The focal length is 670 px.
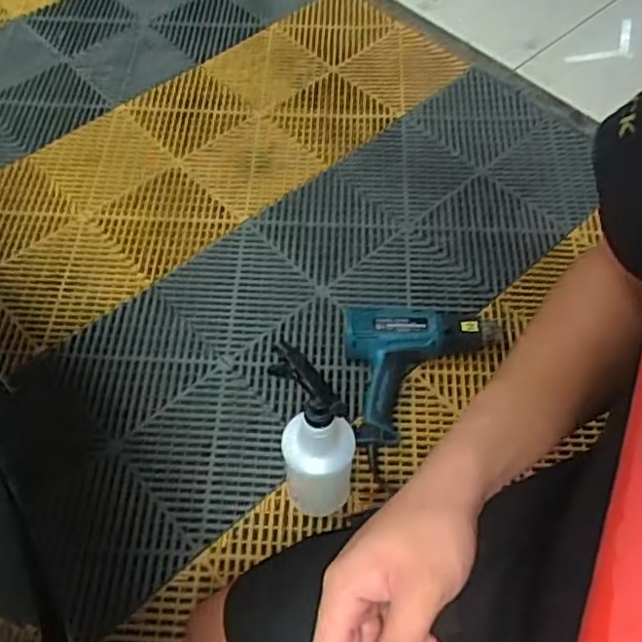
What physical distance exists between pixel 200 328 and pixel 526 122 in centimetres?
73.2

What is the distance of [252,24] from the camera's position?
4.769 feet

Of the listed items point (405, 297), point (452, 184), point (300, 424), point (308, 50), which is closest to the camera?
point (300, 424)

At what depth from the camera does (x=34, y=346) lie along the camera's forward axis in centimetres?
102.1

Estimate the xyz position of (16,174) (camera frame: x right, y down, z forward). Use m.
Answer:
(-0.548, -0.263, 1.201)

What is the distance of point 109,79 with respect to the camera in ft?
4.450

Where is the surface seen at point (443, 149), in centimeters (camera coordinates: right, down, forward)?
(22.8, -32.1, 124.9)

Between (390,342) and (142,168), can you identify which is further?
(142,168)

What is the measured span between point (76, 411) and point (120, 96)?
0.708m

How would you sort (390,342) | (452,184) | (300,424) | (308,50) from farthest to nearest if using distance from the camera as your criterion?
(308,50), (452,184), (390,342), (300,424)

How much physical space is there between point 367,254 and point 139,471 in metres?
0.496

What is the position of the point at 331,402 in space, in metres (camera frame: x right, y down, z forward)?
(0.010, 0.081, 0.666)

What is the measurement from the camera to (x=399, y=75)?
1351 mm

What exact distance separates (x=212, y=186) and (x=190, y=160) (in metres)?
0.084

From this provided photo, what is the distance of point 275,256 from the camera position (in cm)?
112.2

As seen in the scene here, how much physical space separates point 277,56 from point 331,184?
1.239ft

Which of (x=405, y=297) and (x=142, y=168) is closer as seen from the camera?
(x=405, y=297)

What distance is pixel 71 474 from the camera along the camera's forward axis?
90.0cm

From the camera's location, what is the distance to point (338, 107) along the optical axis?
1313mm

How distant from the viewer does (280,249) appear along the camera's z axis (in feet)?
3.705

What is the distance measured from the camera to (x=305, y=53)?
1.400 metres

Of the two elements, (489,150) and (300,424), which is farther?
(489,150)

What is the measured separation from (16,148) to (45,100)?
4.82 inches
